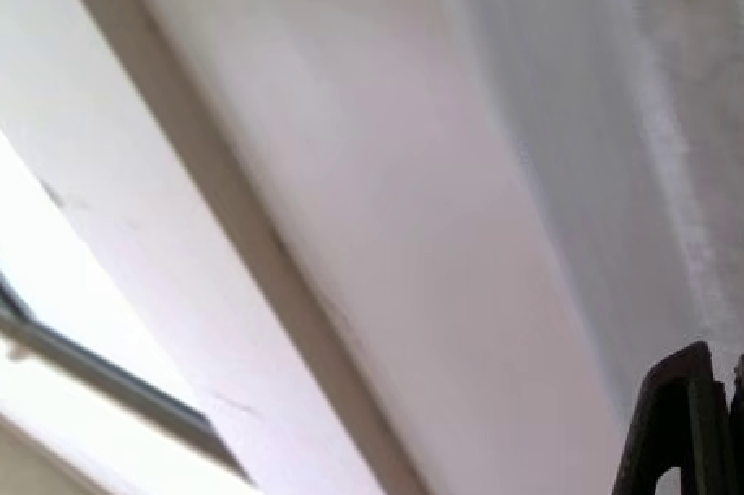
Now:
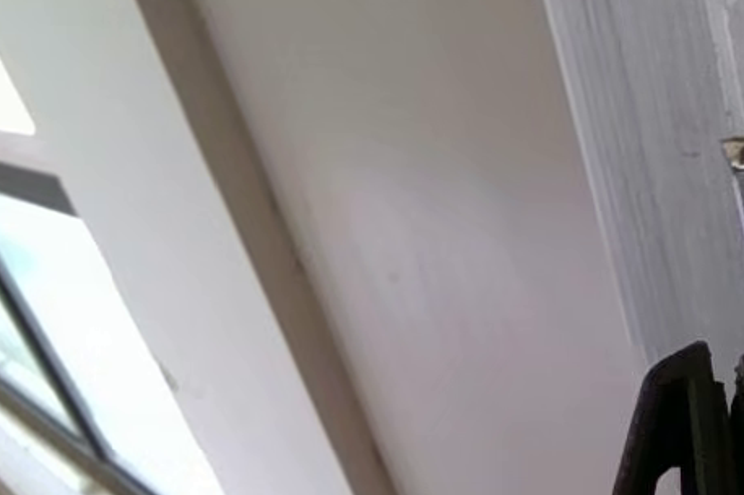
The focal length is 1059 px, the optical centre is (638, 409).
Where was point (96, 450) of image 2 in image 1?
[15, 311]
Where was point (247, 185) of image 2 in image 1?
out of view
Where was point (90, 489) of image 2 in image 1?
[16, 352]
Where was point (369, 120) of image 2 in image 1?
out of view
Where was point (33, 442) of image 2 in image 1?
out of view
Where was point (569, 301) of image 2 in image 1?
out of view
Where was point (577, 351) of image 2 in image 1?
[453, 54]
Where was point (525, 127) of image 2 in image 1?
out of view
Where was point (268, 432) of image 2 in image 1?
[162, 234]
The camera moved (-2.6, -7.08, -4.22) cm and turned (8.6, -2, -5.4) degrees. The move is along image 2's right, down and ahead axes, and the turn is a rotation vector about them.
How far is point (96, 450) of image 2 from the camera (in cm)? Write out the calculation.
In image 1: (15, 311)
Lens distortion: small
Corrected for the turn = (15, 311) rotated by (-8.6, 2, 5.4) degrees = (72, 415)
Disparity in y = 415 - 450 = -35 px
Pixels from centre = 415 - 409 = 6 px
Depth = (focal length * move down - pixels from centre * move ahead) / disparity = (1059 * (-7.08) - 6 * (-4.22)) / (-35) = (-7497.72 - (-25.32)) / (-35) = -7472.4 / (-35) = 213.5 cm
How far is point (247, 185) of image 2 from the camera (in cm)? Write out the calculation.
In image 1: out of view, so can't triangulate
Estimated depth: about 77.4 cm
